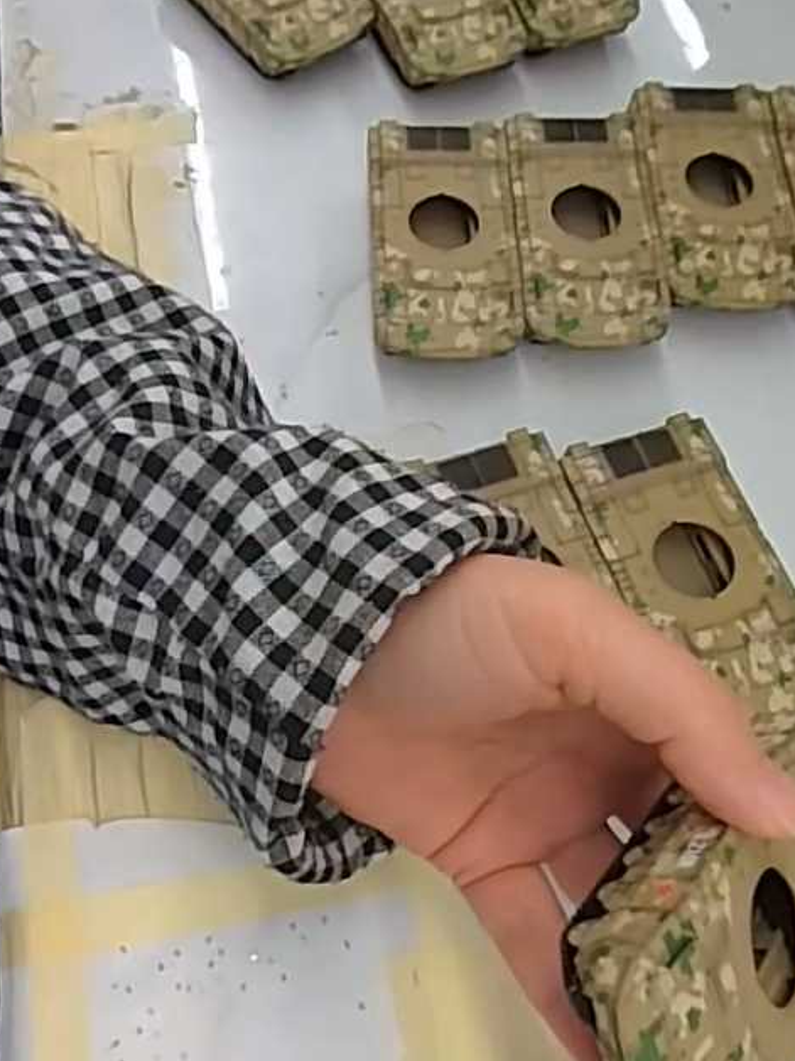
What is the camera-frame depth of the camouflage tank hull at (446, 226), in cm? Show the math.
Opposite edges: (443, 126), (449, 360)
True size parallel to the image plane: about 8.3 cm
Apparent size = sqrt((449 - 443)^2 + (360 - 126)^2) = 234 px
Focal length: about 960 px
Distance from the camera = focal length * true size / apparent size = 960 * 8.3 / 234 = 34.1 cm
